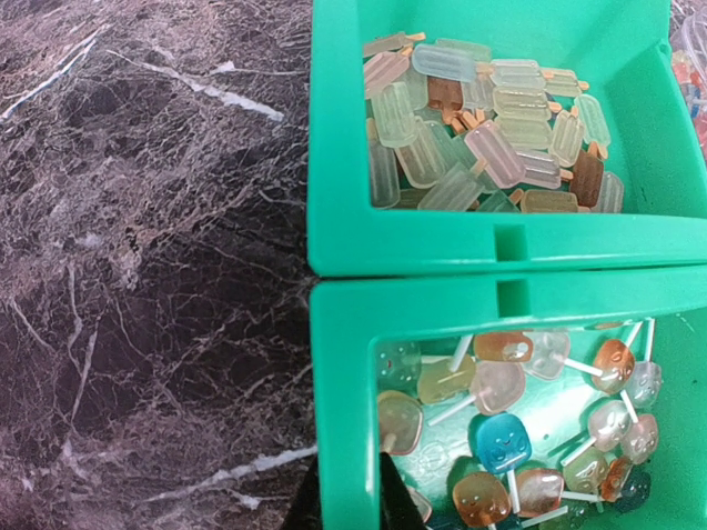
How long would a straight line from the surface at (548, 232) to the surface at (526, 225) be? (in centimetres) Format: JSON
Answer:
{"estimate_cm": 0.5}
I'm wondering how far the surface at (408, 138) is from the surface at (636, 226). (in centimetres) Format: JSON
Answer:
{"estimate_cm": 9.3}
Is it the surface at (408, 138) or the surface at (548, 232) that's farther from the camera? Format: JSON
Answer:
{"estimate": "surface at (408, 138)"}
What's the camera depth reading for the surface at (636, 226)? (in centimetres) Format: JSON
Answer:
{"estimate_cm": 6.8}
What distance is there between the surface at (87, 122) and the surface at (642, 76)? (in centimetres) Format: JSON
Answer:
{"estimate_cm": 27.6}
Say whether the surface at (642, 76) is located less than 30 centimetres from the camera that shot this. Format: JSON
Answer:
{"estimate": true}
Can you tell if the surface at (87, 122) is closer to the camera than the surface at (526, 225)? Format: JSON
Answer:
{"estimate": false}
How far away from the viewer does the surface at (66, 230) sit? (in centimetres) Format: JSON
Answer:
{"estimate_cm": 14.0}
